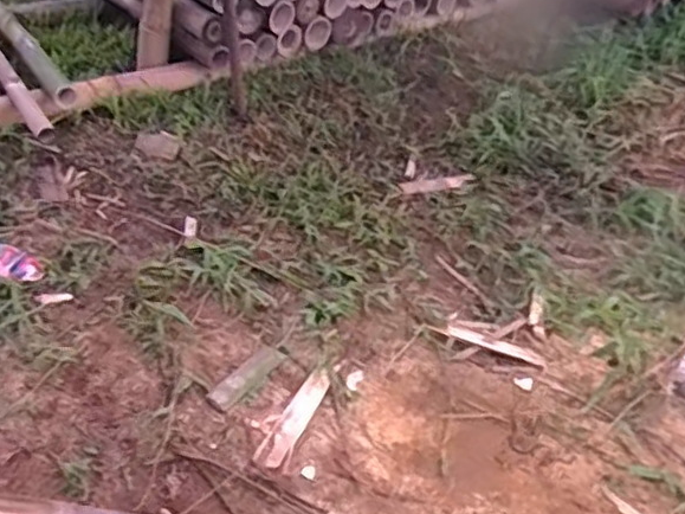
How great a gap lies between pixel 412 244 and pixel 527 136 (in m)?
0.565

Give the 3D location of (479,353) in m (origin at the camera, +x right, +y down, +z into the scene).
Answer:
(0.214, 0.153, 1.238)

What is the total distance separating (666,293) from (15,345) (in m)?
1.118

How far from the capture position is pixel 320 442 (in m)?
1.022

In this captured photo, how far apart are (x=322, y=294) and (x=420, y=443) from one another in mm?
311

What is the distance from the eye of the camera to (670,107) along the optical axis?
2215 mm

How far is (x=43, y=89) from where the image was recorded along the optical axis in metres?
1.536

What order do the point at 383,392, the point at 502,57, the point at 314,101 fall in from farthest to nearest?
1. the point at 502,57
2. the point at 314,101
3. the point at 383,392

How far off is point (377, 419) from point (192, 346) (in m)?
0.286

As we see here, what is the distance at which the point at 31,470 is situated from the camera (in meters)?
0.894

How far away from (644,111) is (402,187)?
35.37 inches

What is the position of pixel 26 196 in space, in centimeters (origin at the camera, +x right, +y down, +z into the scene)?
(-57.2, -11.1, 133.9)

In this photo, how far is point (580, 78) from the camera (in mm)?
2105

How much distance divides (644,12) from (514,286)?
1552mm

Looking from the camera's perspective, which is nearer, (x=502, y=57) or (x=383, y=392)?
(x=383, y=392)

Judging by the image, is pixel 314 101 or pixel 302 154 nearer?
pixel 302 154

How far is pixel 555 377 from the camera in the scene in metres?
1.227

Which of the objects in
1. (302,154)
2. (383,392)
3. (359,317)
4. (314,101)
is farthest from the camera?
(314,101)

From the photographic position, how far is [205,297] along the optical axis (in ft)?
3.941

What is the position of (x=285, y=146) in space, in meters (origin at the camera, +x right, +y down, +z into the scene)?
(-0.123, -0.236, 1.645)

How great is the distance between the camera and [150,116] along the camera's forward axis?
5.446ft

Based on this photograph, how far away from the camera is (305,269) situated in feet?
4.286

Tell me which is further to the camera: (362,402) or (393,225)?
(393,225)
